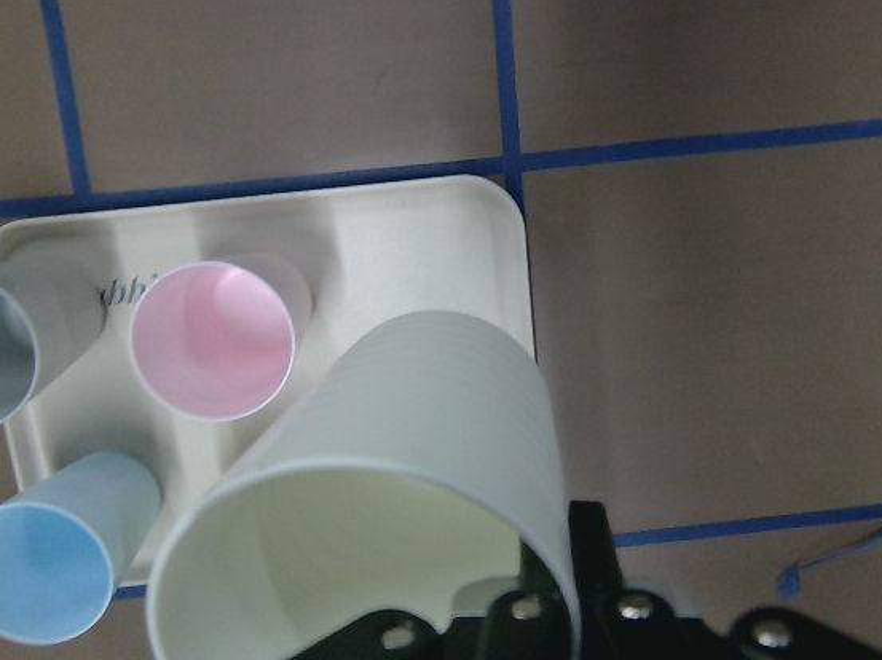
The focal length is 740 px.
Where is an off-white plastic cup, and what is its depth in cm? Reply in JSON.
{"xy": [394, 491], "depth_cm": 19.1}
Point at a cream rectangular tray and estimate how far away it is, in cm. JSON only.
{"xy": [385, 252], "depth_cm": 42.3}
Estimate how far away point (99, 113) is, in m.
0.40
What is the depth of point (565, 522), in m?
0.15
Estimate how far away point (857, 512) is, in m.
0.47
